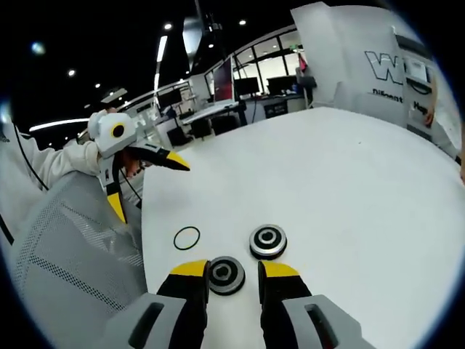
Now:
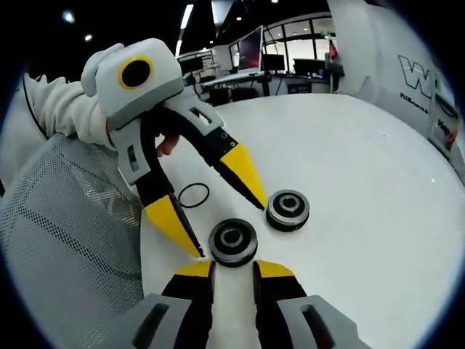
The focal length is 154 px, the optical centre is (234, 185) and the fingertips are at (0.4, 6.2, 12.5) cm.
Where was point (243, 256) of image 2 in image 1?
[234, 287]
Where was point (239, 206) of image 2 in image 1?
[226, 244]
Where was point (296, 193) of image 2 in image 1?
[273, 226]
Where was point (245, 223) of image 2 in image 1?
[232, 259]
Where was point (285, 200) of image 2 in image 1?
[263, 234]
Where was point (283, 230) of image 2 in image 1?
[266, 259]
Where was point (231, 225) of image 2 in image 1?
[220, 262]
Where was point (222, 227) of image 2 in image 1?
[213, 264]
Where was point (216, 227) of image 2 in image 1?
[208, 265]
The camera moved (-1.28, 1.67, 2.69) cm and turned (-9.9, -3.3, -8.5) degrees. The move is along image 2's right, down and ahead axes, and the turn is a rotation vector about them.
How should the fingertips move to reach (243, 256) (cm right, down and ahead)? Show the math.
In image 1: (234, 287)
Lens distortion: too large to triangulate
Estimated depth ≈ 11.1 cm
Right of the camera ≈ 0.7 cm
Down from the camera ≈ 5.5 cm
From the fingertips = (right, down, depth) - fingertips = (0.7, 5.5, 11.1) - (0.4, 6.2, 12.5) = (0.3, -0.7, -1.4) cm
Would closing now pinch that exact spot? yes
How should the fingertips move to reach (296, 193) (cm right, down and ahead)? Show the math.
In image 1: (273, 226)
Lens distortion: too large to triangulate
Estimated depth ≈ 14.7 cm
Right of the camera ≈ 6.3 cm
Down from the camera ≈ 0.8 cm
From the fingertips = (right, down, depth) - fingertips = (6.3, 0.8, 14.7) - (0.4, 6.2, 12.5) = (5.9, -5.4, 2.2) cm
Would closing now pinch that exact spot? no
